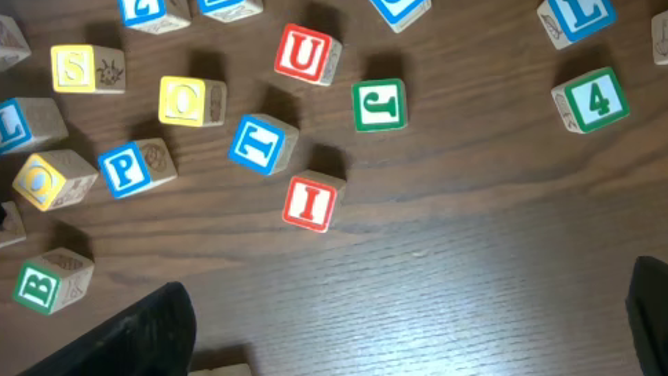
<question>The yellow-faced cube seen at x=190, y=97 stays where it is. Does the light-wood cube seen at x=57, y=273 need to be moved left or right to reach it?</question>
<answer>right</answer>
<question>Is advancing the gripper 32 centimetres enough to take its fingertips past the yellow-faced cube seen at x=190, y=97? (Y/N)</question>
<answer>Y</answer>
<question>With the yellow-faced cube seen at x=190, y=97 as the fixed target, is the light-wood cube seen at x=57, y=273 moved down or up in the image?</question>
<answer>up</answer>
